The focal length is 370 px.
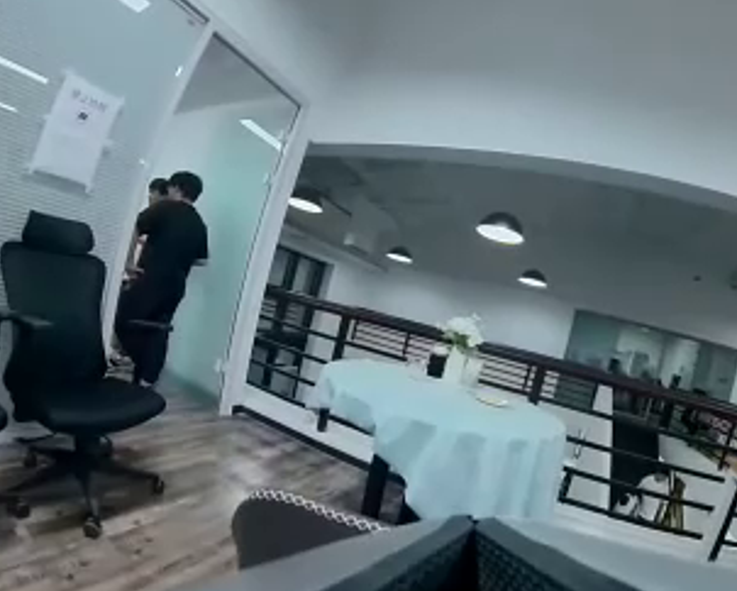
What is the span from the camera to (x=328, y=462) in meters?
2.186

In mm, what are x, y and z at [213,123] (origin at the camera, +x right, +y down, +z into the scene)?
(-984, -1059, 2250)

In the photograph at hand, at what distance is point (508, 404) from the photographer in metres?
1.421

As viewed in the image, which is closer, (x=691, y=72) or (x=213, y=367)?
(x=691, y=72)

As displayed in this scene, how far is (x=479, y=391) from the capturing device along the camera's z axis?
1.555 metres

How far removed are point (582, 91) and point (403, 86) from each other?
1.222 m

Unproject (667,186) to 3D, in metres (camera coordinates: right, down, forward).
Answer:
(1.618, -0.677, 1.609)

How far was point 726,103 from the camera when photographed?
1.423 m

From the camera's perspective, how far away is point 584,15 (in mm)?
1942

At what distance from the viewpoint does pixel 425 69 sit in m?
2.463

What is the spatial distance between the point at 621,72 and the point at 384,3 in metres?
2.036

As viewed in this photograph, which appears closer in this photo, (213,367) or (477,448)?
(477,448)

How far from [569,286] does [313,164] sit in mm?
3862

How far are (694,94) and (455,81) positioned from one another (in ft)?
5.028

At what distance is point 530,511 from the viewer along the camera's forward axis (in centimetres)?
97.6

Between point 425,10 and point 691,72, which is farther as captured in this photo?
point 425,10

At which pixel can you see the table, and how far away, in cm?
(438, 423), 95.3 cm

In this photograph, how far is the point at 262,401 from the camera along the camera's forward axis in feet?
9.389
